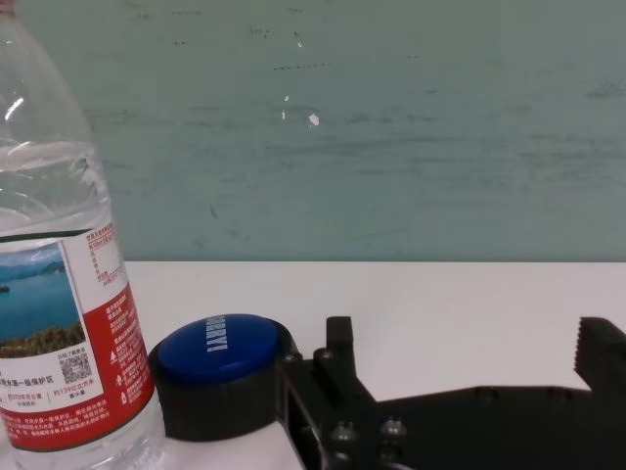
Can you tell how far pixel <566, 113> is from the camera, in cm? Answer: 43.1 centimeters
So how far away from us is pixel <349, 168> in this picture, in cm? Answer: 49.0 centimeters
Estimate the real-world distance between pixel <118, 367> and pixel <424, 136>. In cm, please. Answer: 30.5 centimeters
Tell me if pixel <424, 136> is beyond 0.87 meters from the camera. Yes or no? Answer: no
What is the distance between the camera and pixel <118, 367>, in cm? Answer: 24.6 centimeters
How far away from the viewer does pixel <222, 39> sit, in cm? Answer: 48.4 centimeters
